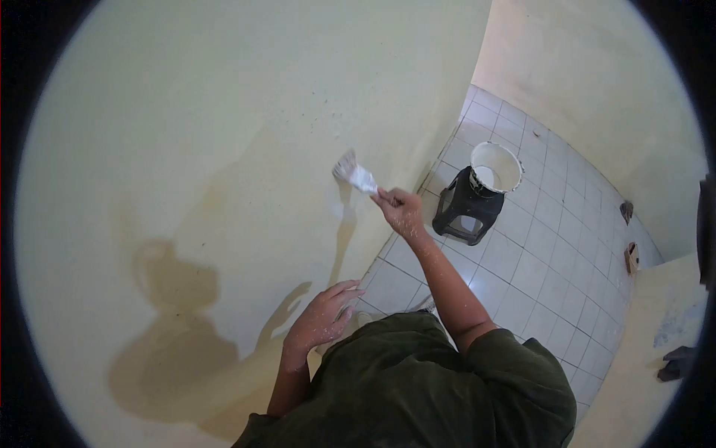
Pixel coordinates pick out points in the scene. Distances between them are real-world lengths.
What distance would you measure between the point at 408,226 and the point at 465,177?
867mm

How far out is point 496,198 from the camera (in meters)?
1.096

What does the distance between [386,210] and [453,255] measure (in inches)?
46.05

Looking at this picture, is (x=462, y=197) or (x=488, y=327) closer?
(x=488, y=327)

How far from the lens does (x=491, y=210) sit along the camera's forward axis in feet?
3.718

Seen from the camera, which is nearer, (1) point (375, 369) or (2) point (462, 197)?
(1) point (375, 369)

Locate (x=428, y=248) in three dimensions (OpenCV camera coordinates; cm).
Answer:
(12.8, 3.5, 44.9)

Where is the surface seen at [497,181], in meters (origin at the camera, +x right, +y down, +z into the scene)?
(0.721, -0.269, 1.073)

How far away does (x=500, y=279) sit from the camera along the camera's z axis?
1.368m

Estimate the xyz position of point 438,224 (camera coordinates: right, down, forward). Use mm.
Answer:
(505, -48, 1495)

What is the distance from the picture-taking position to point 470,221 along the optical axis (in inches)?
60.21

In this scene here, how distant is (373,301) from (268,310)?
105.8 centimetres

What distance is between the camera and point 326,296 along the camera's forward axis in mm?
410

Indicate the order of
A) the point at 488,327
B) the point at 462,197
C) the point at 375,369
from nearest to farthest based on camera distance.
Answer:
1. the point at 375,369
2. the point at 488,327
3. the point at 462,197

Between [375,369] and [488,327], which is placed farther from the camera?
[488,327]

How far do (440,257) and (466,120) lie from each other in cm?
179.2

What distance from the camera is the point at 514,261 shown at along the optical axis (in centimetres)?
139.4

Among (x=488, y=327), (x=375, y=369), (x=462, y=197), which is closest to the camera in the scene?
(x=375, y=369)

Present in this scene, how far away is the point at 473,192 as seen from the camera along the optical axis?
111.2cm

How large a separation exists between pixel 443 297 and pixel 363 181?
279 millimetres

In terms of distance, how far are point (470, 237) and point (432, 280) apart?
1.100 metres

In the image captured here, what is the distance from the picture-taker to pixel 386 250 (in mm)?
1548

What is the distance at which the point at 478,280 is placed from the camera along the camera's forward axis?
138.0cm
